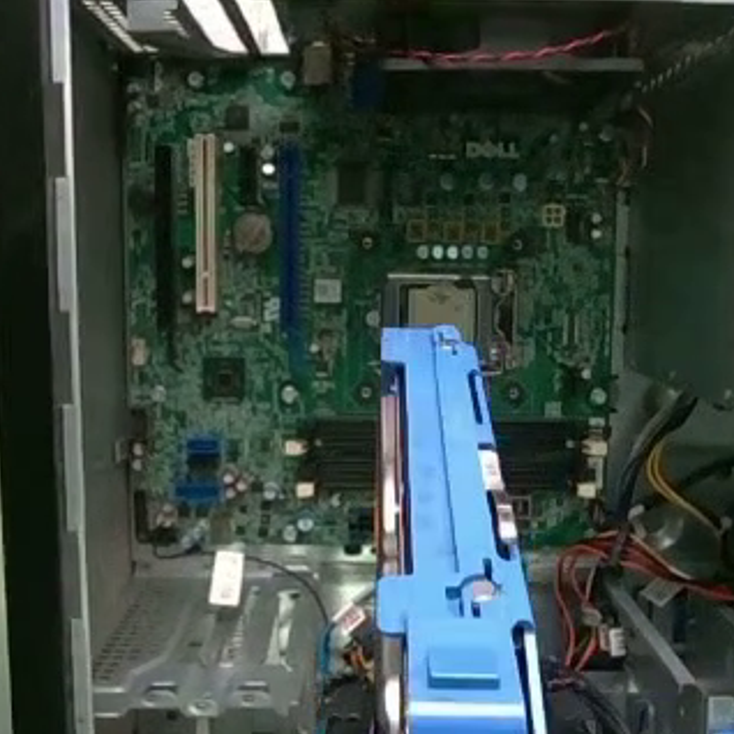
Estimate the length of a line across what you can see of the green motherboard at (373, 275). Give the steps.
Physical size ≈ 20.7 cm
Edge pixels: (373, 86), (373, 506)
Size in the image = 506 − 86 = 420 px
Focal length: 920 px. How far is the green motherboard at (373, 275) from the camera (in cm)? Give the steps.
Depth = focal length × physical size ÷ size in the image = 920 × 20.7 ÷ 420 = 45.3 cm
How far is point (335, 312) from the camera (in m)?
0.46
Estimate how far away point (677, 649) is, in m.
0.47
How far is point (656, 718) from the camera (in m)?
0.39
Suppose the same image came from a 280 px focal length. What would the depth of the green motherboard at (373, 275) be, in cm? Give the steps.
Depth = focal length × physical size ÷ size in the image = 280 × 20.7 ÷ 420 = 13.8 cm
